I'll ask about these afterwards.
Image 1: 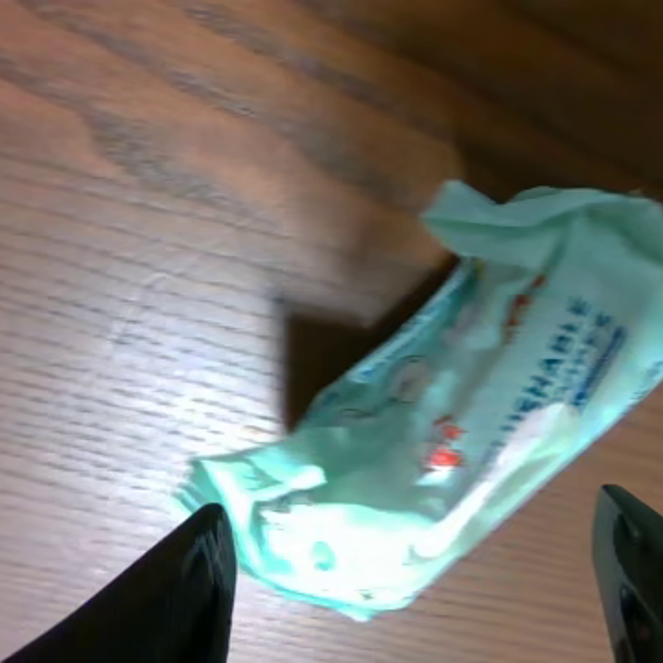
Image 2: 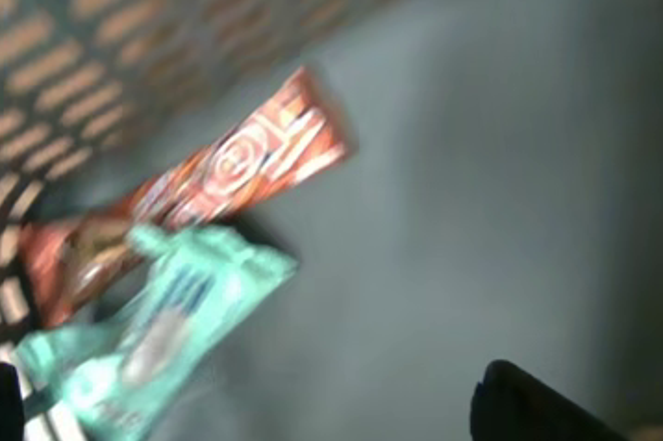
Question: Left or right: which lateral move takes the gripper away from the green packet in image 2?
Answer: Right.

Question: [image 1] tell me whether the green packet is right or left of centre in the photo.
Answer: Right.

